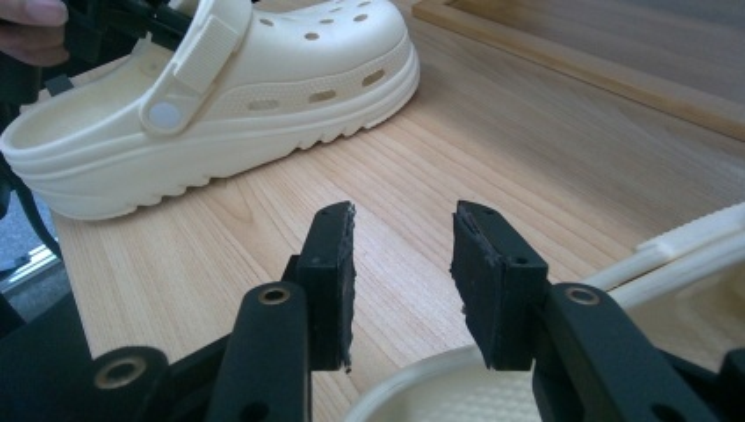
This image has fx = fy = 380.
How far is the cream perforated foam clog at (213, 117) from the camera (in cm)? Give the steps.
Real span ≈ 8.3 cm
Endpoints: (186, 38), (233, 172)
Span in pixels = sqrt((233 - 186)^2 + (172 - 38)^2) = 142 px
Distance = focal length * real span / span in pixels = 380 * 8.3 / 142 = 22.2 cm
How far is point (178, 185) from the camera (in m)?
0.24
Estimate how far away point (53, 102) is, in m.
0.24
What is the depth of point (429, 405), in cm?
12.2
